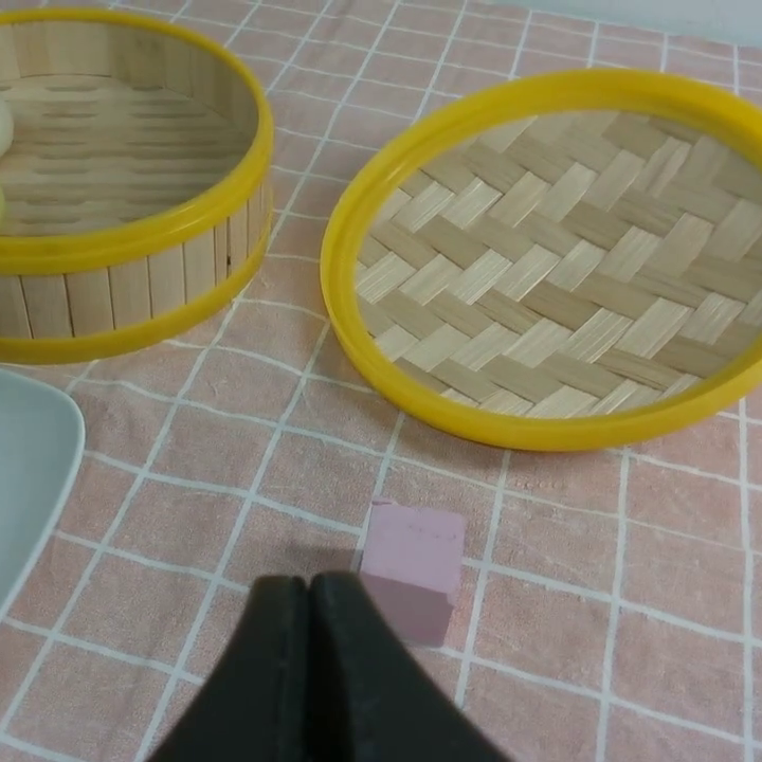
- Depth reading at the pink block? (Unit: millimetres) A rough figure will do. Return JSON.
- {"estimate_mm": 331}
